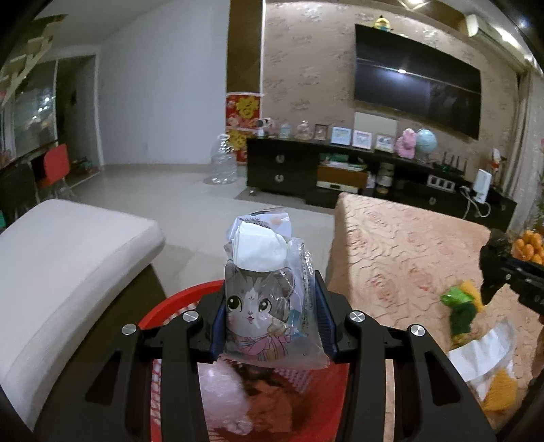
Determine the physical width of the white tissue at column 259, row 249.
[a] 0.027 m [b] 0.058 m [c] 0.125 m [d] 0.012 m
a
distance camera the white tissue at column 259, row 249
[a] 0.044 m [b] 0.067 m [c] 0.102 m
c
